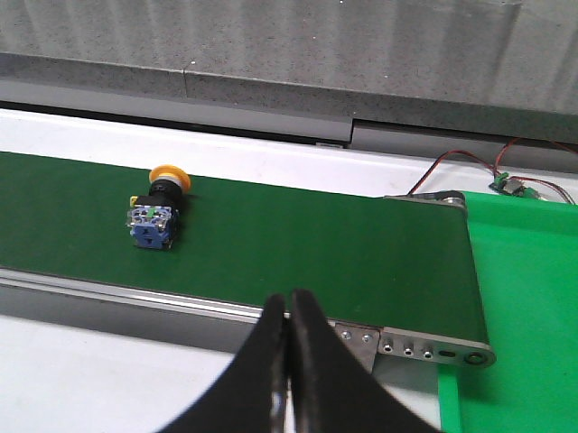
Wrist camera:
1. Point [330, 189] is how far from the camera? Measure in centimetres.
55 cm
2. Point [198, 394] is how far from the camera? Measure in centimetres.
36 cm
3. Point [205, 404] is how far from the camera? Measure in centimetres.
7 cm
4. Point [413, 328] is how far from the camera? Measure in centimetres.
33 cm
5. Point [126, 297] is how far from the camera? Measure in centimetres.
35 cm
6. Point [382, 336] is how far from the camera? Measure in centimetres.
33 cm
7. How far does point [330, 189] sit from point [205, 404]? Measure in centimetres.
49 cm
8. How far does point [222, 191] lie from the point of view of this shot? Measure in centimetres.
44 cm
